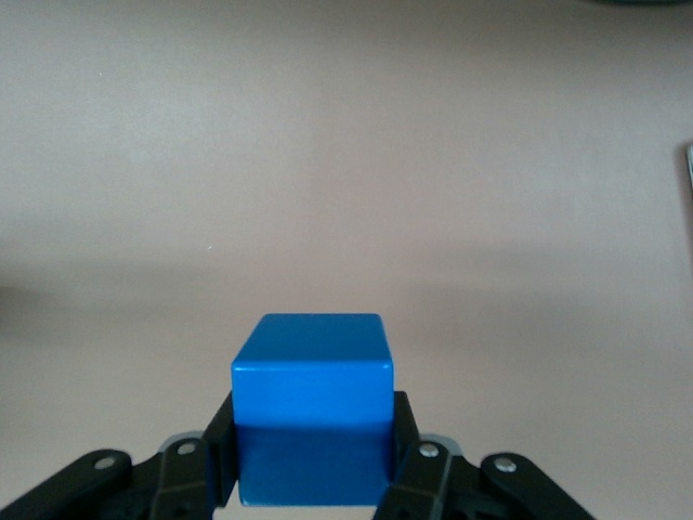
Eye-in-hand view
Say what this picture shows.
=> A black two-fingered gripper has a blue block between its fingers above a plain, pale surface.
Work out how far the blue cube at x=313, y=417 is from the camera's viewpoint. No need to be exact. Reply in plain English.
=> That's 125 mm.
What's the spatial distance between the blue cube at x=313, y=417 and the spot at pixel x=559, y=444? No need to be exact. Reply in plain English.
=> ~517 mm
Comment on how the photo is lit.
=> The lighting is soft and somewhat dim, with faint, blurry shadows on the pale surface.
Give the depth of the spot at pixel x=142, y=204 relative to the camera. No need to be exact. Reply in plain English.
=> The camera is 466 mm from the spot at pixel x=142, y=204.
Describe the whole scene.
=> A black gripper reaches in from the bottom edge with a shiny blue block between its two fingers. Behind it is a mostly bare, pale greyish-beige surface with soft shadows. Small parts of other objects are just visible at the top right corner and the right edge.
